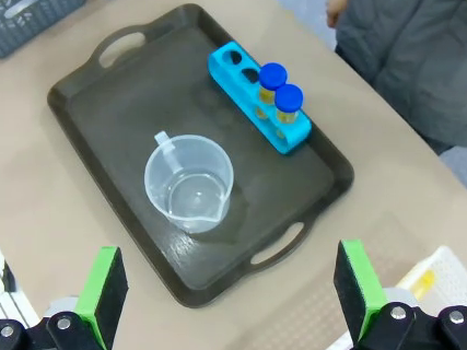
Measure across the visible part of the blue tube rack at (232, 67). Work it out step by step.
Real span ≈ 17.4 cm
Edge pixels: (215, 52), (301, 142)
Span in the image = √((301 - 215)² + (142 - 52)²) = 124 px
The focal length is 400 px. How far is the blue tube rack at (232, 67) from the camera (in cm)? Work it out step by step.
Depth = focal length · real span / span in the image = 400 · 17.4 / 124 = 56.1 cm
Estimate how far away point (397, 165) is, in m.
0.543
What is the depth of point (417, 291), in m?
0.438
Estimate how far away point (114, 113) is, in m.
0.578
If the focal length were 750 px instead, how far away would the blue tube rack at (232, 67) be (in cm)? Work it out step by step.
Depth = focal length · real span / span in the image = 750 · 17.4 / 124 = 105.2 cm
